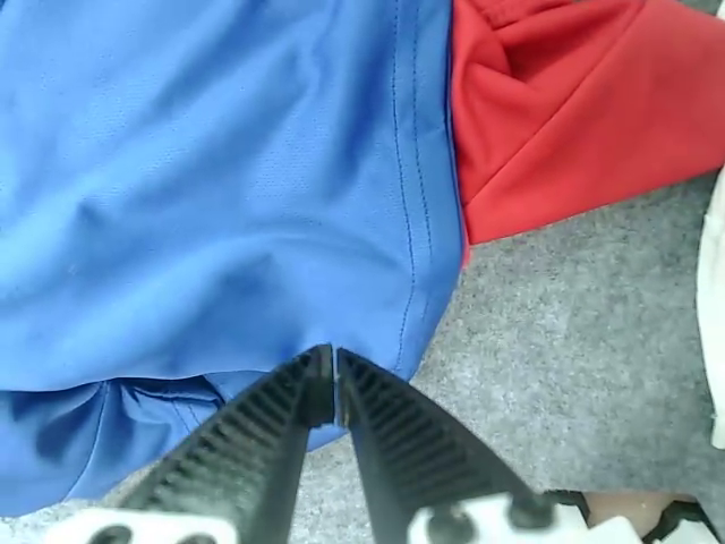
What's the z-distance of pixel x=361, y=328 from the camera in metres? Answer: 0.197 m
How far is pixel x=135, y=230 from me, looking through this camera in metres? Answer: 0.176 m
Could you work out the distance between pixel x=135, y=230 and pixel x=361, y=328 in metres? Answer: 0.088 m
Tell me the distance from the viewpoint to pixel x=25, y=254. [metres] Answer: 0.164 m
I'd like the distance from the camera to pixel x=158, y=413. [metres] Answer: 0.204 m
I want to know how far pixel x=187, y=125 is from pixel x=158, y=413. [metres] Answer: 0.112 m
